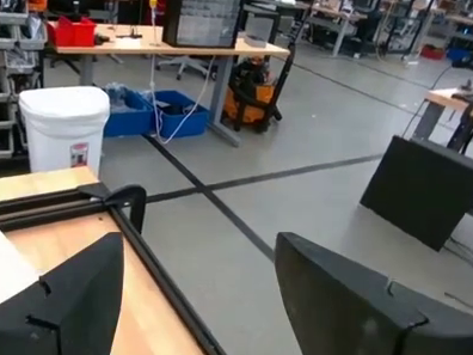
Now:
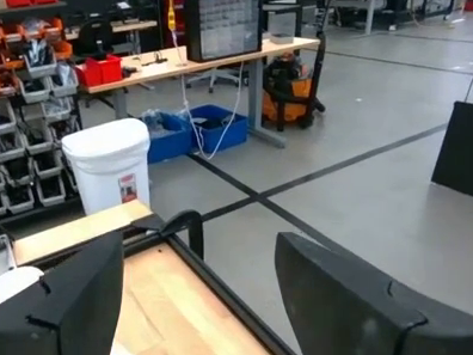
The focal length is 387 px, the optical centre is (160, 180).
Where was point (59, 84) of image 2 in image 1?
[27, 36]
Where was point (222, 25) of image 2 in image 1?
[202, 15]
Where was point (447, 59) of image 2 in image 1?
[396, 95]
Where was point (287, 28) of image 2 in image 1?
[262, 32]
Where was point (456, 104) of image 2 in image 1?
[394, 138]
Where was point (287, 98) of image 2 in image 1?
[249, 100]
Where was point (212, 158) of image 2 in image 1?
[167, 143]
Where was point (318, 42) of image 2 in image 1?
[288, 53]
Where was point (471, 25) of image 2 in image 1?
[422, 70]
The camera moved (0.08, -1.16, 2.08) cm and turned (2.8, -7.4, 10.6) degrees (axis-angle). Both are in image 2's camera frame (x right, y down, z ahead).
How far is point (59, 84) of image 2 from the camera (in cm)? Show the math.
Match in image 1: (27, 36)
Lens distortion: small
Without the rotation = (27, 36) rotated by (-2.8, 7.4, -10.6) degrees = (61, 83)
Parallax in x = 61 - 59 = 2 px, too small to triangulate
Depth ≈ 219.6 cm
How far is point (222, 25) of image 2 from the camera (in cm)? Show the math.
Match in image 1: (202, 15)
Lens distortion: small
Without the rotation = (202, 15) rotated by (-2.8, 7.4, -10.6) degrees = (222, 25)
Parallax in x = 222 - 222 = 0 px, too small to triangulate
Depth ≈ 255.5 cm
